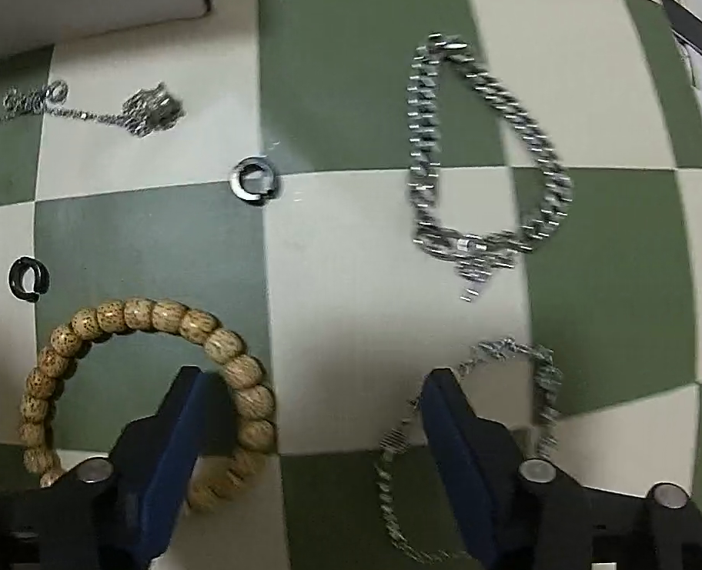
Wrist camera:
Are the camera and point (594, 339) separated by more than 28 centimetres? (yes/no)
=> no
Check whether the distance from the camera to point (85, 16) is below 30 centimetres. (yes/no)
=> yes
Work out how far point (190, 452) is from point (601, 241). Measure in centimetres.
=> about 13.6 centimetres
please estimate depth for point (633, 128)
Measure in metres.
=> about 0.146 metres
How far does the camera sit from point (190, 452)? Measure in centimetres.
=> about 9.6 centimetres
